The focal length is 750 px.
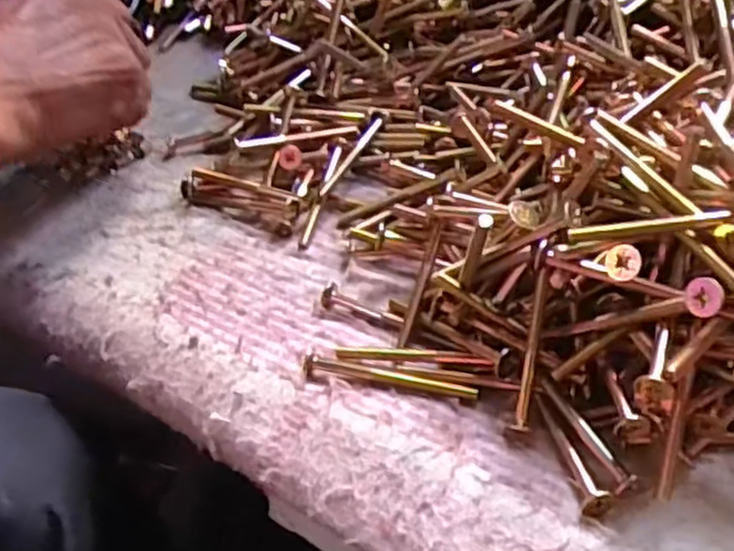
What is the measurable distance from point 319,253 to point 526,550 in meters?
0.174

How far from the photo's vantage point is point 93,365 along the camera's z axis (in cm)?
33.8

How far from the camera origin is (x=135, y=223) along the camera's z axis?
39.0cm

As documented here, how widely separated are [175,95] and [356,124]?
0.451 feet

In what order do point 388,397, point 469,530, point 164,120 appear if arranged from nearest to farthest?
point 469,530 → point 388,397 → point 164,120

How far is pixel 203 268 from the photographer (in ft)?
1.188

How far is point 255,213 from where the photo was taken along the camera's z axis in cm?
38.6

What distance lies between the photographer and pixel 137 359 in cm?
32.9

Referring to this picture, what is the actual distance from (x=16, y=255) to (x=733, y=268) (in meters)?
0.328

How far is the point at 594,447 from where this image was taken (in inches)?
10.17

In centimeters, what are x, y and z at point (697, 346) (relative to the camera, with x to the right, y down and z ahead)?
(10.6, 2.3, 23.8)

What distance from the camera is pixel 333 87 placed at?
418 millimetres

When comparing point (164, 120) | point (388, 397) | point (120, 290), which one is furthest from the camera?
point (164, 120)

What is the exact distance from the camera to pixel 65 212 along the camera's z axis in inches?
15.90

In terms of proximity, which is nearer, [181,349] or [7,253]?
[181,349]

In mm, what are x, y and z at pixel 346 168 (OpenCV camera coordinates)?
(-11, -57, 395)

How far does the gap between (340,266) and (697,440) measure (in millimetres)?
172

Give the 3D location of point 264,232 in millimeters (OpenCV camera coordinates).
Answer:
(-52, -21, 376)

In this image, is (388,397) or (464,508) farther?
(388,397)

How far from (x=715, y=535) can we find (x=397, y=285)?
0.530 ft

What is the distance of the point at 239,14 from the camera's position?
513 mm

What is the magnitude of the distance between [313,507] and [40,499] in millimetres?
116

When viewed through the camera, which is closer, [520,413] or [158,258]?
[520,413]
